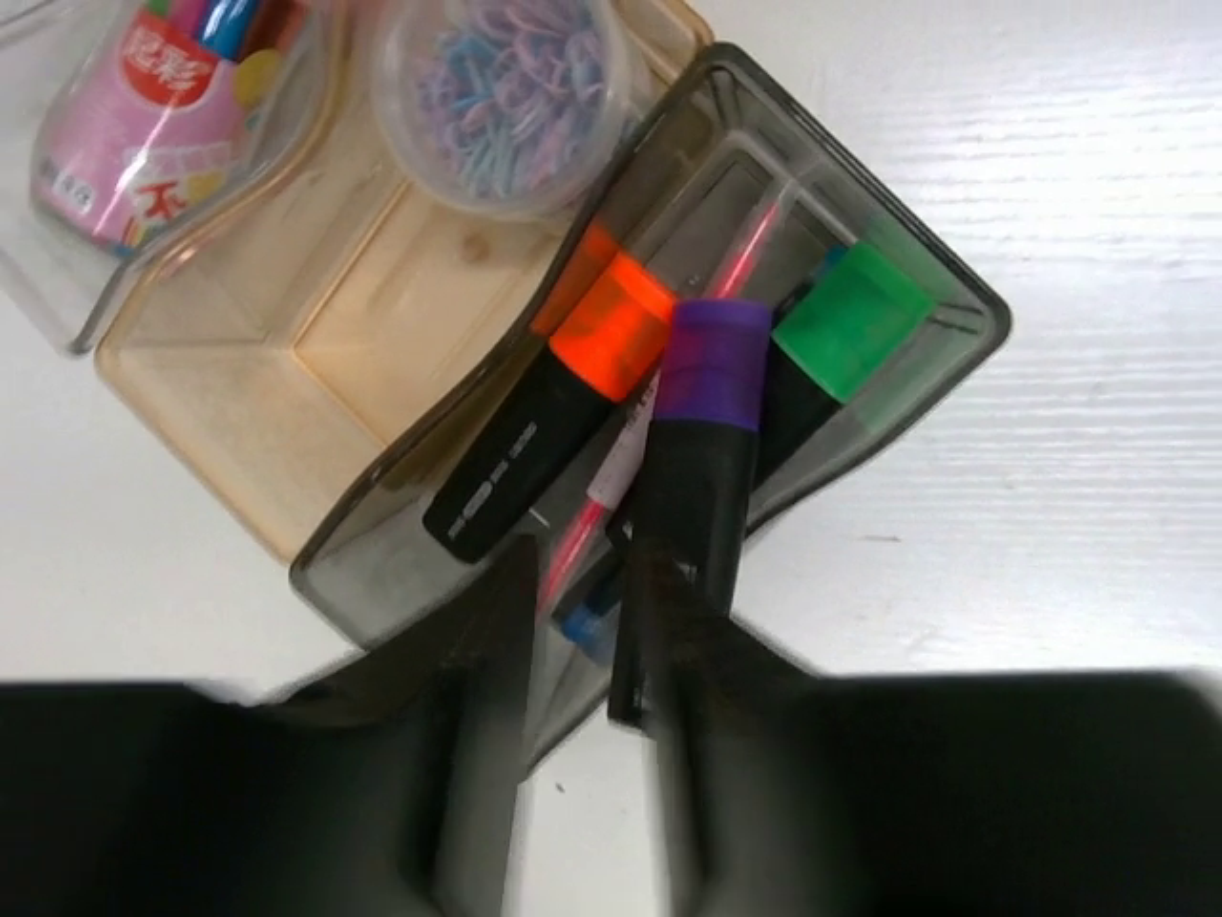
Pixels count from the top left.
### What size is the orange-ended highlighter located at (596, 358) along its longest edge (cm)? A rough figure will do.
10

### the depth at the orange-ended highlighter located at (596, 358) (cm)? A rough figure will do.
21

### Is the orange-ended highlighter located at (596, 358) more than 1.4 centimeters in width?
Yes

